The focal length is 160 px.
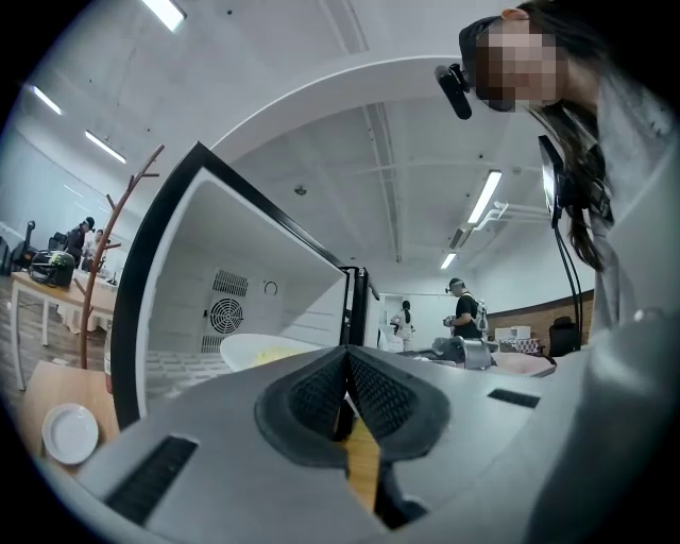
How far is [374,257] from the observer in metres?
5.251

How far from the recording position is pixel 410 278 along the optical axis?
500.9cm

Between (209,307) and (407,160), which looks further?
(407,160)

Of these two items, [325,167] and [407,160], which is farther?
[325,167]

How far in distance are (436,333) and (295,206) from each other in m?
5.338

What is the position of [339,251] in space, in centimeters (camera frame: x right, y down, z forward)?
(-4.8, -62.4, 507.6)

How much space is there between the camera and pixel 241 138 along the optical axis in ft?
2.628

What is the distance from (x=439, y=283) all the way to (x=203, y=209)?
5717mm

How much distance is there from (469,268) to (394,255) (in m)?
2.644

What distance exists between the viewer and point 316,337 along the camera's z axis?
39.0cm

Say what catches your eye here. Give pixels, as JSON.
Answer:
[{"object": "desk", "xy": [49, 289]}]

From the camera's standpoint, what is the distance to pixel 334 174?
250.4cm

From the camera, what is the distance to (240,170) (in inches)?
96.08

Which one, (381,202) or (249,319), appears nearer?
(249,319)

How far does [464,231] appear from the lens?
8.081 ft

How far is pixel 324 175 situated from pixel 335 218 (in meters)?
1.159

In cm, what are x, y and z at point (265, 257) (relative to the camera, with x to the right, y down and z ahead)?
(-16.1, -2.8, 32.0)

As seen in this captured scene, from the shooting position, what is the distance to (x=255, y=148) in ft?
2.896
